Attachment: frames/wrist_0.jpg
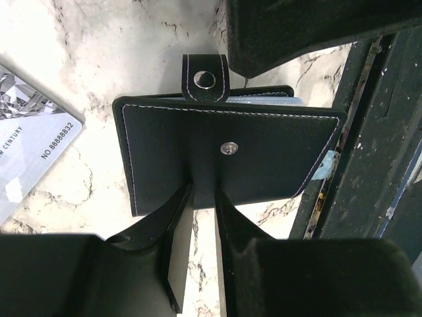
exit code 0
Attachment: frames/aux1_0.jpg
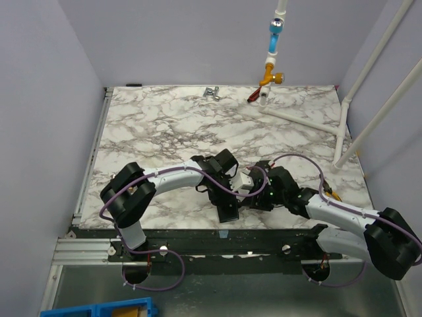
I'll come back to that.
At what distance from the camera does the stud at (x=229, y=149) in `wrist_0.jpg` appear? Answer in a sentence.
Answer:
The stud at (x=229, y=149) in `wrist_0.jpg` is at a depth of 129 millimeters.
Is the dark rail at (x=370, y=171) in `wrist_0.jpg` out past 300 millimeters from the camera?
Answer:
No.
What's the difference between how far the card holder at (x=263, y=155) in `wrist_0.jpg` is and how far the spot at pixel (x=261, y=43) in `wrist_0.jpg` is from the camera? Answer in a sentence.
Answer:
Depth-wise, the card holder at (x=263, y=155) in `wrist_0.jpg` exceeds the spot at pixel (x=261, y=43) in `wrist_0.jpg` by 50 millimeters.
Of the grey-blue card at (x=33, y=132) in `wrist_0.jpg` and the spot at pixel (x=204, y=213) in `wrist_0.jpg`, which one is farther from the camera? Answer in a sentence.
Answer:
Comparing the spot at pixel (x=204, y=213) in `wrist_0.jpg` with the grey-blue card at (x=33, y=132) in `wrist_0.jpg`, the object at greater depth is the spot at pixel (x=204, y=213) in `wrist_0.jpg`.
